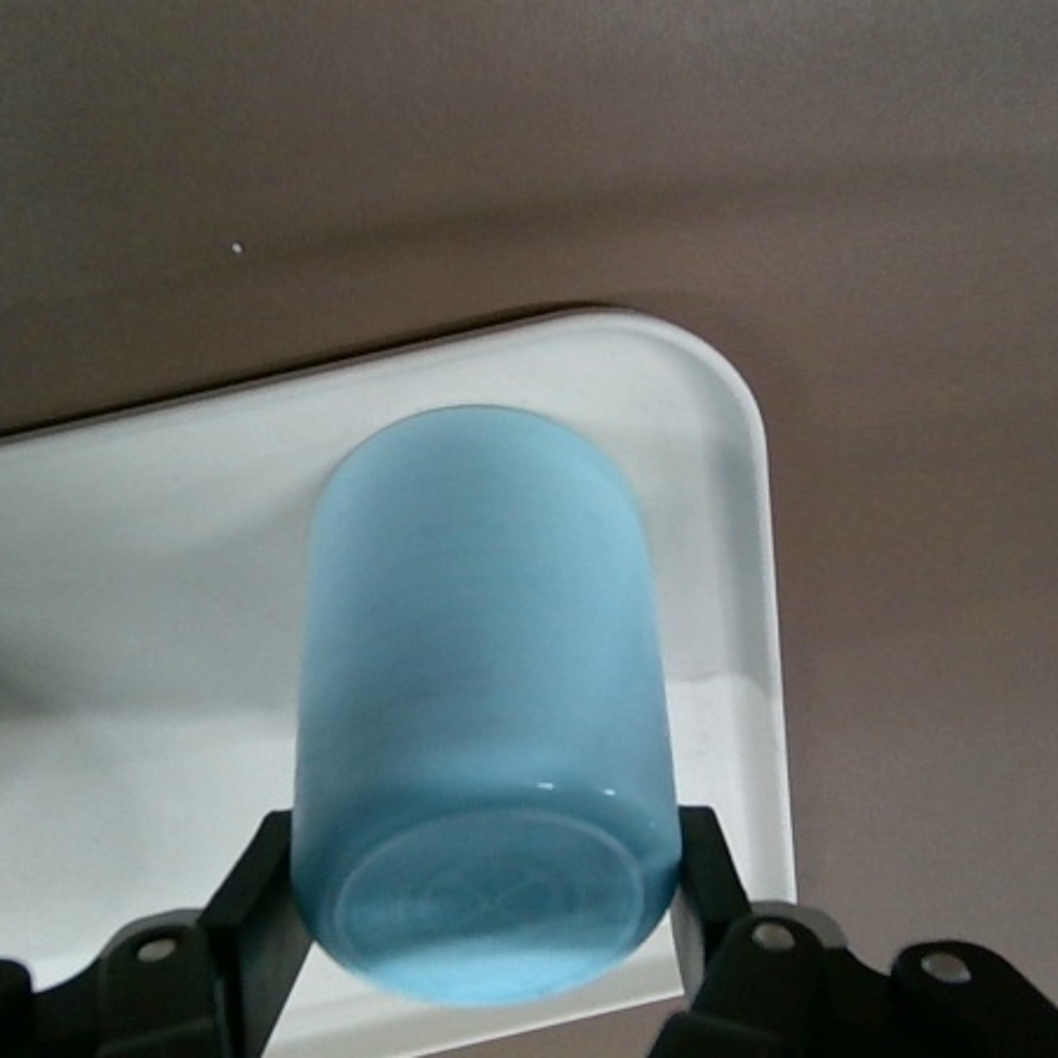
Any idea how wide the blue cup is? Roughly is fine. Roughly 57 millimeters.
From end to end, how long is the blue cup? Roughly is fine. Roughly 102 millimeters.
